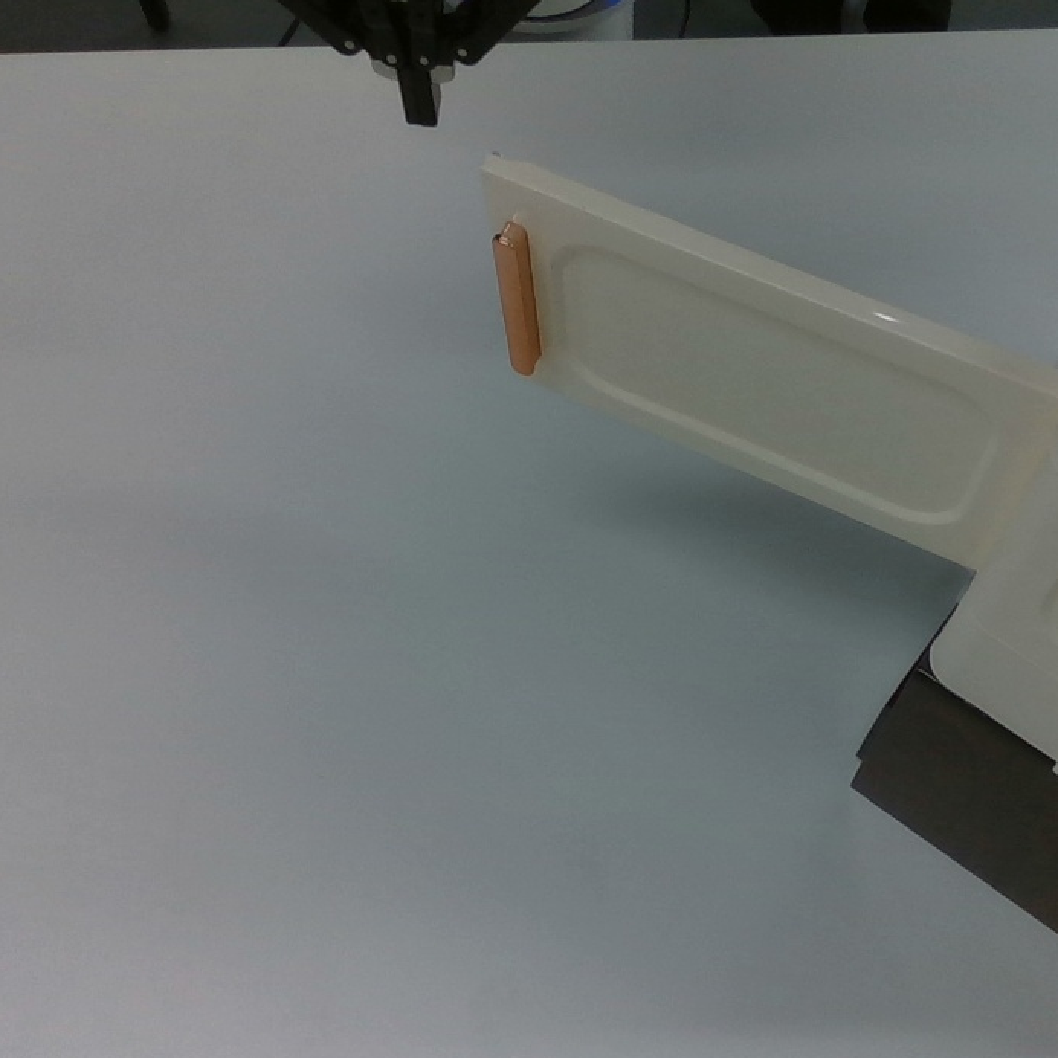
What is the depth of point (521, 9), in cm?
58.6
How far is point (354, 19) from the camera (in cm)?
61.1
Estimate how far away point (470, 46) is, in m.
0.607
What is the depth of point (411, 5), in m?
0.582
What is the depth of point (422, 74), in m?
0.626
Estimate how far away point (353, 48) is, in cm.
61.2
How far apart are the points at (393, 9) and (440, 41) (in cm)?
2.5
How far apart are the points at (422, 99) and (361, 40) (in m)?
0.041
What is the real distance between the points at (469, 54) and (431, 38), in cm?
1.8
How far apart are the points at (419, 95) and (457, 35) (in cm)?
4.0
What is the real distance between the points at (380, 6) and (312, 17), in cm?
3.6
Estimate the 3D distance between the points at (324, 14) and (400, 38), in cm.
3.4
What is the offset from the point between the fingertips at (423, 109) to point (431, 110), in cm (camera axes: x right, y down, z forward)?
0.6, 0.4, -1.1
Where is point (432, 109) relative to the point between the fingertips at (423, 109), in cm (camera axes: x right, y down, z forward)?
0.6, 0.4, -1.2
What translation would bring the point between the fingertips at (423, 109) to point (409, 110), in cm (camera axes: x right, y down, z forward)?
-0.4, 0.5, -1.3
